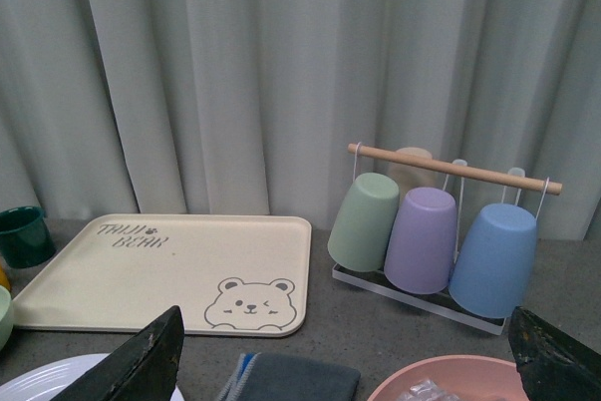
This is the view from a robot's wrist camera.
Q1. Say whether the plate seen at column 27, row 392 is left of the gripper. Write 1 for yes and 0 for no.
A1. 1

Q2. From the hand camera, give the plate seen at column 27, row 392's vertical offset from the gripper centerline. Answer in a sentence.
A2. Offset is 27.3 centimetres down.

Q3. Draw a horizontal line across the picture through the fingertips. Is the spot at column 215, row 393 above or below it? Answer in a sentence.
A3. In the picture, the spot at column 215, row 393 is below the fingertips.

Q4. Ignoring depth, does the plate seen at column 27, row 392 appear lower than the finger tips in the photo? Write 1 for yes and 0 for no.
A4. 1.

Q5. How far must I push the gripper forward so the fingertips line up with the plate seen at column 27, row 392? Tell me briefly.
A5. About 18.3 centimetres, forward only.

